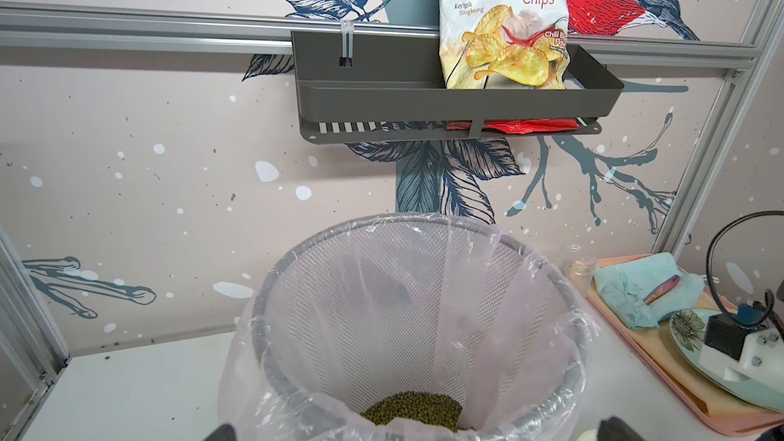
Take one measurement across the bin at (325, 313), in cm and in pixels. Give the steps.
Actual size ≈ 21.3 cm
Edge pixels: (220, 386), (585, 386)
Apparent size = 585 − 220 = 365 px
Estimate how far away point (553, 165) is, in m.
0.68
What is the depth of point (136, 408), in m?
0.46
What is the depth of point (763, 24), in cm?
62.1
